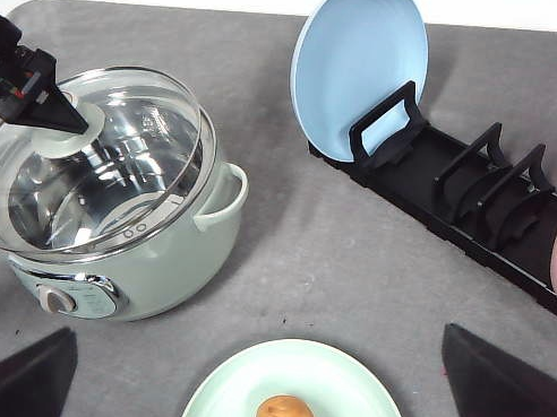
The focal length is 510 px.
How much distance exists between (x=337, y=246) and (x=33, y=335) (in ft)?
1.149

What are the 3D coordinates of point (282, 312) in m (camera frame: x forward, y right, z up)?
(0.530, 0.004, -0.108)

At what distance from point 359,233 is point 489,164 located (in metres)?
0.164

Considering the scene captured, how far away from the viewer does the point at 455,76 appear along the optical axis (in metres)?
0.709

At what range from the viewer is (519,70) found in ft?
2.289

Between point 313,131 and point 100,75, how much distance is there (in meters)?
0.244

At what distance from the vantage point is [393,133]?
2.068 feet

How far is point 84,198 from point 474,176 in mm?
450

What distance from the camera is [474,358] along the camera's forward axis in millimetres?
107

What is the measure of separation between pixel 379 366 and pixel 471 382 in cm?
40.6

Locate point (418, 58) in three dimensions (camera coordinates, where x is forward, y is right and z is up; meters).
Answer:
(0.623, 0.166, 0.179)

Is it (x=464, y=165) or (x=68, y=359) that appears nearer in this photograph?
(x=68, y=359)

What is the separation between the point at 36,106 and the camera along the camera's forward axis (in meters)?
0.463

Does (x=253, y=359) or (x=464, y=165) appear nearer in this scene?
(x=253, y=359)

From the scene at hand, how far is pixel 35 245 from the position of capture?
511 mm

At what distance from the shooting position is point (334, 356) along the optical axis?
1.547ft

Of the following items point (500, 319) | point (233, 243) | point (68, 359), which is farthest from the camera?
point (233, 243)

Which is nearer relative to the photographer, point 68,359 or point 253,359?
point 68,359

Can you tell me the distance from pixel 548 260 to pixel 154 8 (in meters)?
0.774

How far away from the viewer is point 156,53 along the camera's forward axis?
33.52 inches

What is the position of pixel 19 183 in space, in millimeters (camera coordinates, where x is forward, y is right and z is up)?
(545, -278, 27)

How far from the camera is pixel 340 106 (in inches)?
23.76

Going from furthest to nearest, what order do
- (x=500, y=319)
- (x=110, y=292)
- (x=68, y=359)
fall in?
(x=500, y=319)
(x=110, y=292)
(x=68, y=359)
